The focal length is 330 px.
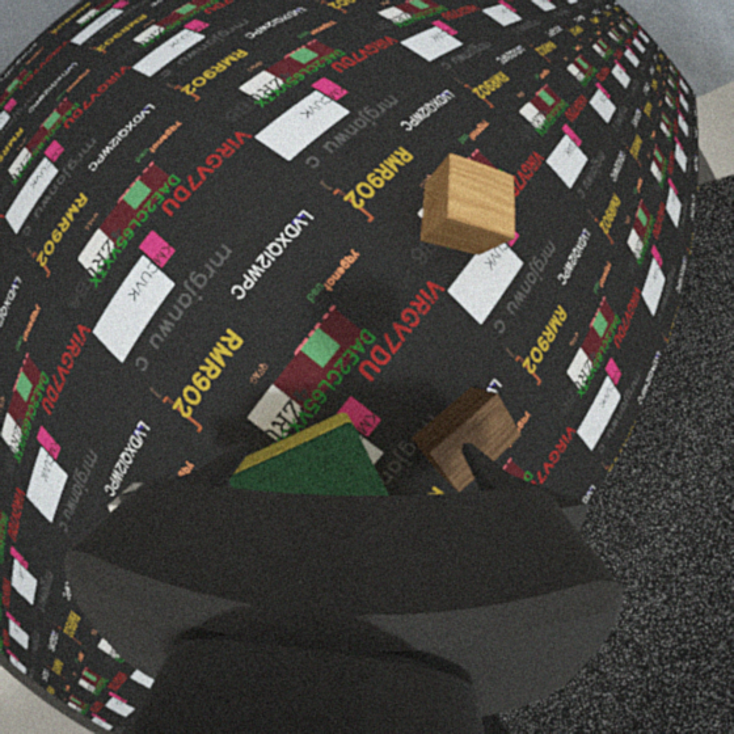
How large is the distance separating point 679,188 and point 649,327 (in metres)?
0.28

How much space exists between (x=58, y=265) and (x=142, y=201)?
80mm

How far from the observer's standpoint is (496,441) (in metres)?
0.18

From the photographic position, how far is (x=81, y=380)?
0.16 meters

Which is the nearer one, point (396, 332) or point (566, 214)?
point (396, 332)

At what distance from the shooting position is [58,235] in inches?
5.67

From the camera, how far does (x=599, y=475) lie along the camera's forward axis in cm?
24.3

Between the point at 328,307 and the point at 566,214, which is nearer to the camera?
the point at 328,307

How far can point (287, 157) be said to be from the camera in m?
0.17

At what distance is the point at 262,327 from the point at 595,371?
26.3 centimetres

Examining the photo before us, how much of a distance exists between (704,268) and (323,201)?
95.0 centimetres

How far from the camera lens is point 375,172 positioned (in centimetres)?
18.6

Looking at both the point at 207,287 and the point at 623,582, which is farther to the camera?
the point at 623,582

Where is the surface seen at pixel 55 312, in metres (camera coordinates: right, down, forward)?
(-0.215, -0.038, 0.149)

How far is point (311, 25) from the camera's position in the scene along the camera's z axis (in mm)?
165

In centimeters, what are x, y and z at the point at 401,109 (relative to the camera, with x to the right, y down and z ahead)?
(2.6, -18.9, 18.6)

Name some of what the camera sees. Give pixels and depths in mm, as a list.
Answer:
- block (467,425): 174 mm

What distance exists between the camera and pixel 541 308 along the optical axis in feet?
0.71
